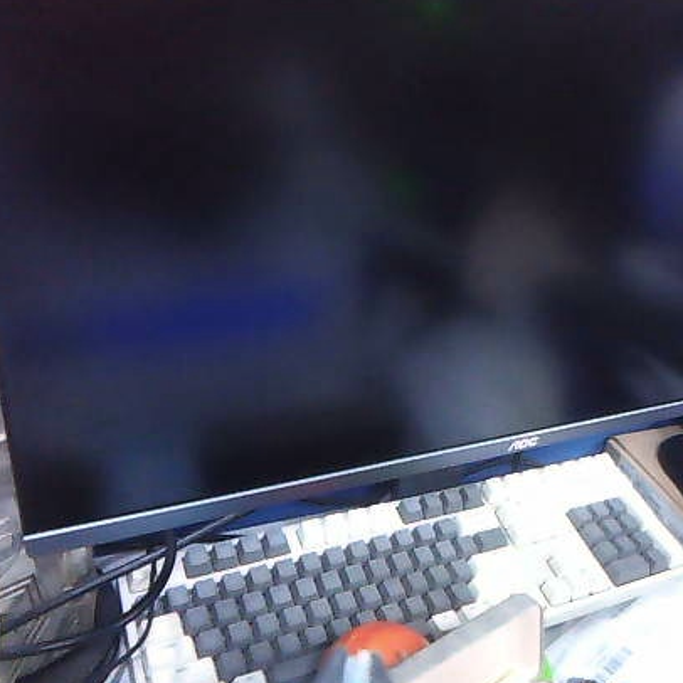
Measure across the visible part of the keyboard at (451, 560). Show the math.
Actual size ≈ 43.6 cm
Edge pixels: (133, 658), (645, 502)
Apparent size = √((645 - 133)² + (658 - 502)²) = 535 px
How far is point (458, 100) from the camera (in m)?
0.363
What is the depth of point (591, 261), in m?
0.463
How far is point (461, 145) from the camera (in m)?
0.377
